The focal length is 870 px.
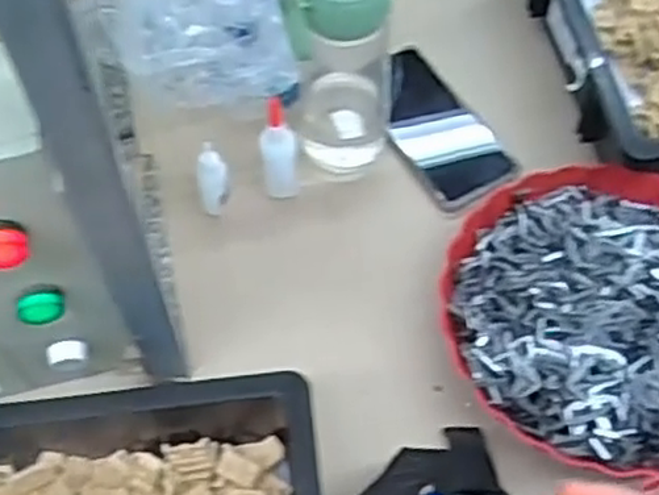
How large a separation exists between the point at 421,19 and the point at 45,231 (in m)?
0.461

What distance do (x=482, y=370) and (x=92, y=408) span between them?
28.1 cm

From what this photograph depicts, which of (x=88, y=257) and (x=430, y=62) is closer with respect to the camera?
(x=88, y=257)

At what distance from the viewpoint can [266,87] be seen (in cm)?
77.7

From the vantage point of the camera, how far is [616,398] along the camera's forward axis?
1.969 ft

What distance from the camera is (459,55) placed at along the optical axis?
2.732 ft

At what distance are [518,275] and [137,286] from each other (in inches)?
11.18

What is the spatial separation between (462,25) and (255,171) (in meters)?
0.247

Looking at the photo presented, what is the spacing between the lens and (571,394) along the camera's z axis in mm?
603

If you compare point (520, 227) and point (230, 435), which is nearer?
point (230, 435)

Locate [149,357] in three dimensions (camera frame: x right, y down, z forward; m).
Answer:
(-0.129, 0.078, 0.617)

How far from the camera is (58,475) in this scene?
594 millimetres

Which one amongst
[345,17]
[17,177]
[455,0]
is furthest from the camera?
[455,0]

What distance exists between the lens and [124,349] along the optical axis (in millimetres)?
644

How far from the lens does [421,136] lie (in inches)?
33.35

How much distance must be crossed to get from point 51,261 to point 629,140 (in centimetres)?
43.7

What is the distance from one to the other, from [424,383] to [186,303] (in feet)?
0.663

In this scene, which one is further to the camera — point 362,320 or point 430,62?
point 430,62

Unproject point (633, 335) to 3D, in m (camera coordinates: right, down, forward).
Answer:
(0.214, 0.062, 0.627)

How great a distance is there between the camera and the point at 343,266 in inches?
29.20

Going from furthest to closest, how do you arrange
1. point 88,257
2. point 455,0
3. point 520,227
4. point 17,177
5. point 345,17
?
point 455,0
point 520,227
point 345,17
point 88,257
point 17,177

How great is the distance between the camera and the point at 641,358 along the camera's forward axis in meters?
0.615

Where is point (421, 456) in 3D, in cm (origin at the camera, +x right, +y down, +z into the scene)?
(6.2, 14.1, 59.5)
